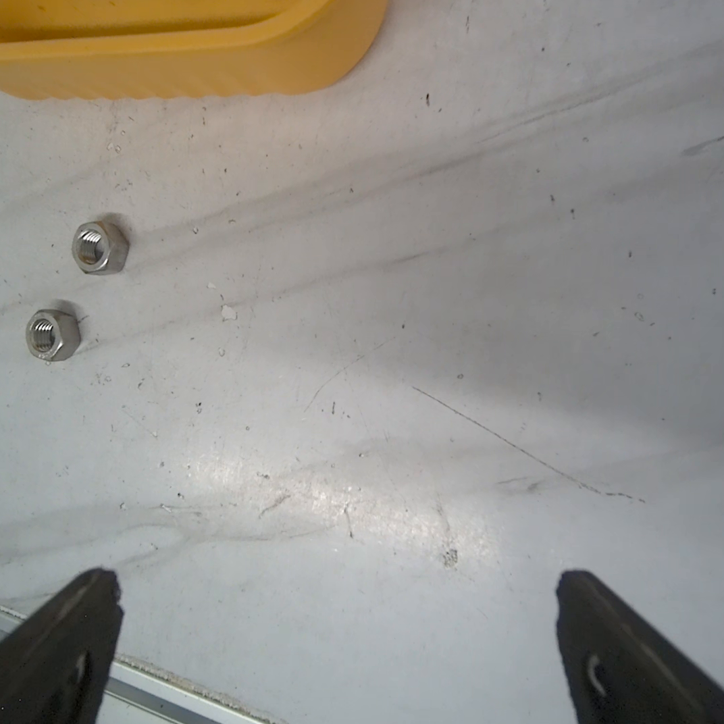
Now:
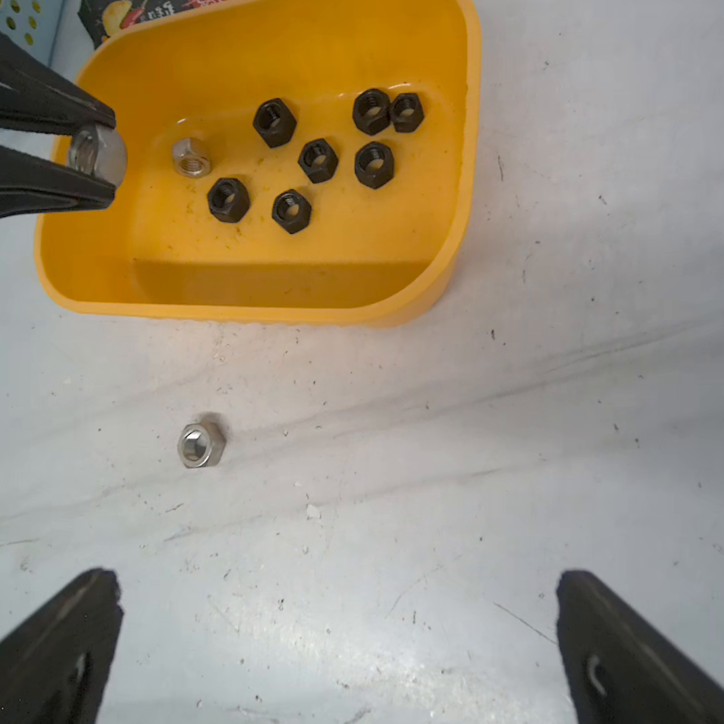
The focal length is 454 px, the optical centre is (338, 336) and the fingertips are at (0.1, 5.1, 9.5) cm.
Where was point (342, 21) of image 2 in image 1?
out of view
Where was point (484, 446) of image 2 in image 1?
[411, 229]
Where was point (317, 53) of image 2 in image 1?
out of view
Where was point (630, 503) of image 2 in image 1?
[558, 277]
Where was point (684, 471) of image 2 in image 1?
[617, 240]
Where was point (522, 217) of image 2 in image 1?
out of view
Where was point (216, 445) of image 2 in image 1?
[116, 247]
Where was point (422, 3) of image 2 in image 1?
out of view
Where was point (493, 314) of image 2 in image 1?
[429, 74]
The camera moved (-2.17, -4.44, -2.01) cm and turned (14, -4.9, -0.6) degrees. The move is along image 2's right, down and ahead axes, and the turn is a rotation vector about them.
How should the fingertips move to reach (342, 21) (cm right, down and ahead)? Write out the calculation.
Match in image 1: out of view, so can't triangulate
Depth ≈ 24.0 cm
Right of the camera ≈ 0.2 cm
Down from the camera ≈ -15.6 cm
From the fingertips = (right, down, depth) - fingertips = (0.2, -15.6, 24.0) - (0.1, 5.1, 9.5) = (0.1, -20.7, 14.5) cm
Between the fingers? no
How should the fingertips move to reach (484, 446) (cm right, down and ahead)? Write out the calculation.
Match in image 1: (411, 229)
Lens distortion: small, but non-square pixels can throw off triangulation
Depth ≈ 22.0 cm
Right of the camera ≈ 7.1 cm
Down from the camera ≈ 5.0 cm
From the fingertips = (right, down, depth) - fingertips = (7.1, 5.0, 22.0) - (0.1, 5.1, 9.5) = (7.0, -0.1, 12.5) cm
Between the fingers? no
